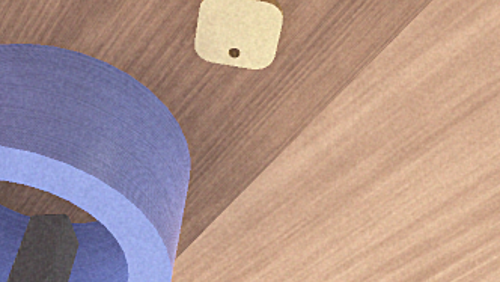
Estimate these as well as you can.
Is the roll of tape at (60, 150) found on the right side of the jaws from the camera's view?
No.

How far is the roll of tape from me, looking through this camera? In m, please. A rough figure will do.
The roll of tape sits about 0.19 metres away.

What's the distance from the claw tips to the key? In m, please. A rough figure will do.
About 0.09 metres.

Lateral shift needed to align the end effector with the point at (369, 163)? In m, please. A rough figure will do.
Probably 0.03 metres right.

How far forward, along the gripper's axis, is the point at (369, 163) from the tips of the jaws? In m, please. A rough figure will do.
0.09 metres.

